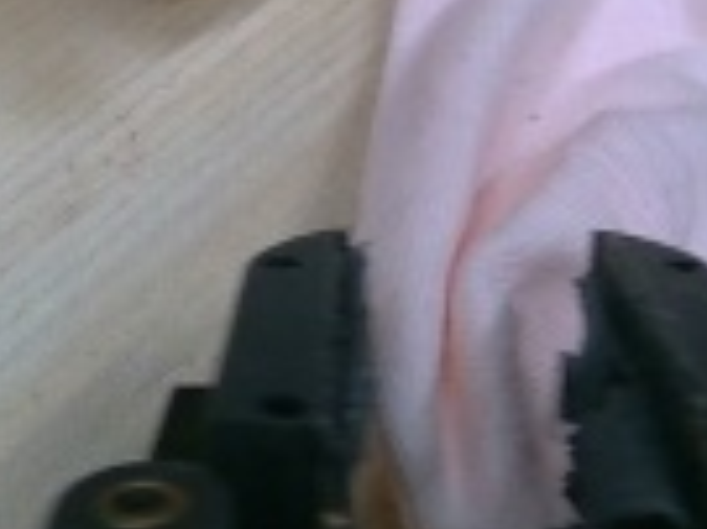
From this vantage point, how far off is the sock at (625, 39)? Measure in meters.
0.150 meters
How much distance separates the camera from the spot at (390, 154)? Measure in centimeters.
12.5 centimeters
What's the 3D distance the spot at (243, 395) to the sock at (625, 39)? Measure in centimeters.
9.4 centimeters
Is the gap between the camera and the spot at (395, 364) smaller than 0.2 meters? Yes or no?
Yes
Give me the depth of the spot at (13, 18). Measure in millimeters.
144 millimeters
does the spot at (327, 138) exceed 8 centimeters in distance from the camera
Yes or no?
Yes
